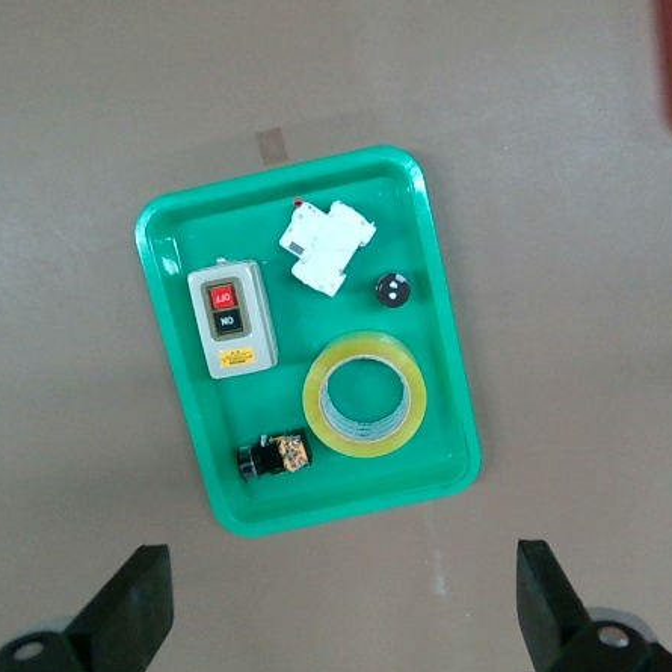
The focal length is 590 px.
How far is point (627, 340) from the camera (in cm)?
56.9
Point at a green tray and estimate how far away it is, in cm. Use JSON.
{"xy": [233, 219], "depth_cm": 54.2}
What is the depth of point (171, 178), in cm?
53.6
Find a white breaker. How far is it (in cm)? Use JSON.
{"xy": [323, 242], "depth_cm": 51.2}
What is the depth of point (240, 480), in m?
0.577
